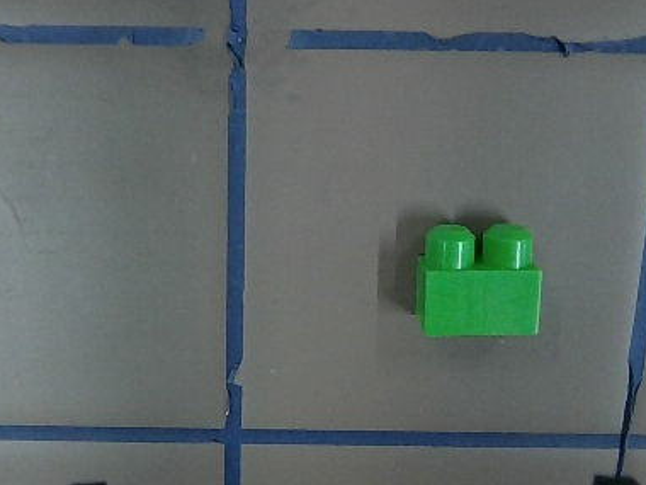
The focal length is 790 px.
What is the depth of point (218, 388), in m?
0.479
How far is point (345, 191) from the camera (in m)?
0.448
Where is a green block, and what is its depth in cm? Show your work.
Location: (466, 293)
Endpoints: (417, 280), (541, 280)
Size in pixels = 541 - 417 = 124 px
True size ≈ 6.6 cm
Depth = focal length × true size / size in pixels = 790 × 6.6 / 124 = 42.0 cm
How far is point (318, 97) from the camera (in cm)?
43.5
